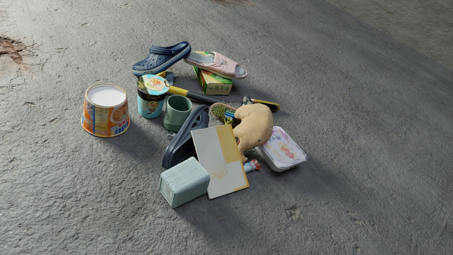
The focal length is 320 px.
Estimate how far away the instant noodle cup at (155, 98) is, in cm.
110.1
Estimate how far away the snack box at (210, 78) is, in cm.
137.5
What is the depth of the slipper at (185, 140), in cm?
101.8
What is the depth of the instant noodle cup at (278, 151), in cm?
111.8
